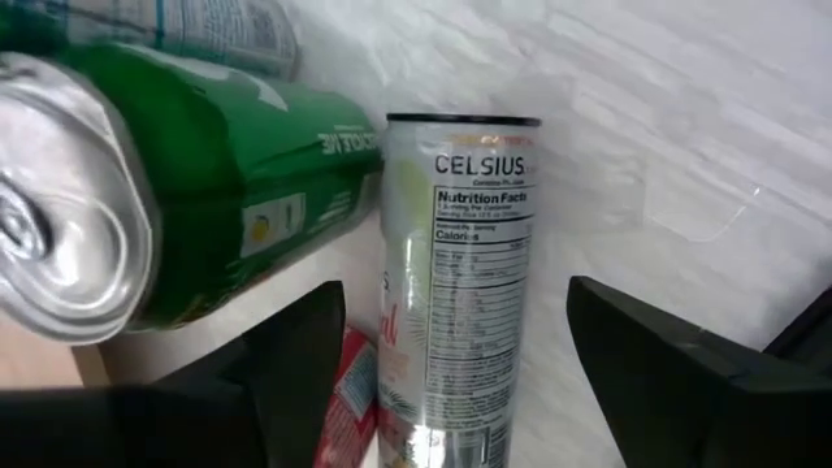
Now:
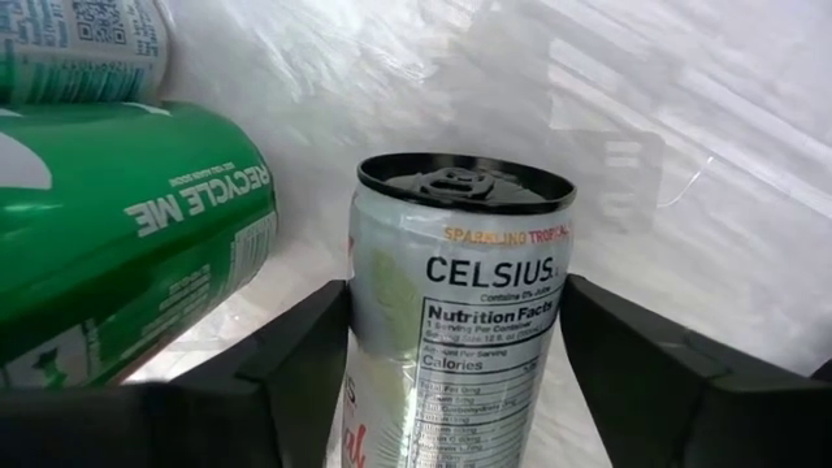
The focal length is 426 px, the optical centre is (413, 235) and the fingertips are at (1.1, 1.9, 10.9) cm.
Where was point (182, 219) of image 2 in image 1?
[341, 152]
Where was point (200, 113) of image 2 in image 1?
[333, 93]
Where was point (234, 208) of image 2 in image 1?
[364, 157]
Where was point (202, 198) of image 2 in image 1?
[349, 143]
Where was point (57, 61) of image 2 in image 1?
[243, 58]
